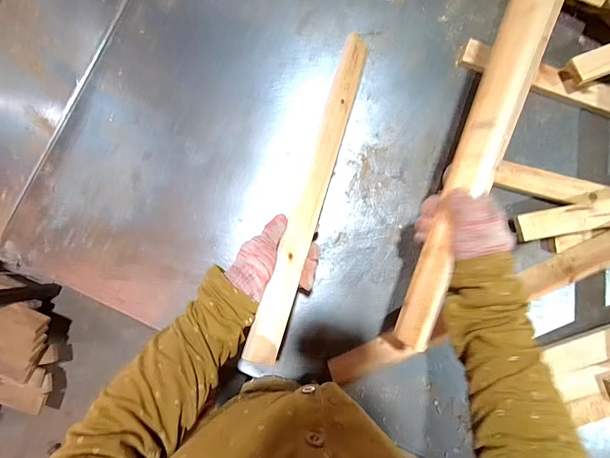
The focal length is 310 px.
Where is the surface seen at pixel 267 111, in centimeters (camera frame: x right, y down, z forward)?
(-6.3, -19.7, 52.3)

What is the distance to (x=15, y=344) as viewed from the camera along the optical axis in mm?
1046

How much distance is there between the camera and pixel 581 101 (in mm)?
506

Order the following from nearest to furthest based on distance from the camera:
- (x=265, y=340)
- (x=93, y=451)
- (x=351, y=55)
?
(x=93, y=451), (x=265, y=340), (x=351, y=55)

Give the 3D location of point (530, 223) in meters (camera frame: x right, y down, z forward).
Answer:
(0.343, -0.009, 0.473)

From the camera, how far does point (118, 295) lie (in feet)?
1.656

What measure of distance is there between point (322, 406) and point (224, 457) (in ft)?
0.314

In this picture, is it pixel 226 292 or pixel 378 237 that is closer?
pixel 226 292

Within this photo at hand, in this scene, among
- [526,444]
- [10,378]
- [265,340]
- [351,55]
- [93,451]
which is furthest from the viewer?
[10,378]

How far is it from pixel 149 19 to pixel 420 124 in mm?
482

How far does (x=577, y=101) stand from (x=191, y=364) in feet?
2.248

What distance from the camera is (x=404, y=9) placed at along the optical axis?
528 millimetres

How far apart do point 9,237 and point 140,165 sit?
24.2 centimetres

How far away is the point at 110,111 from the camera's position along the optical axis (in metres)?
0.515

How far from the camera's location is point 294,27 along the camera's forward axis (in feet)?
1.714

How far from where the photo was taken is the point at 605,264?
0.420 m

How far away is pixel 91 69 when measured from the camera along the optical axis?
0.518 metres

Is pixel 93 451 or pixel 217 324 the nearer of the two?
pixel 93 451

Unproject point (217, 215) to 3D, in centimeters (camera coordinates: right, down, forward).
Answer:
(-14.4, -2.2, 51.1)

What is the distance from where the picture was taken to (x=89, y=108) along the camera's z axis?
0.516m

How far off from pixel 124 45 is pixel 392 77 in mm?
450

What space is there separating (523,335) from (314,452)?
0.234 metres

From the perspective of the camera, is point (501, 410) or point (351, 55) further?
point (351, 55)
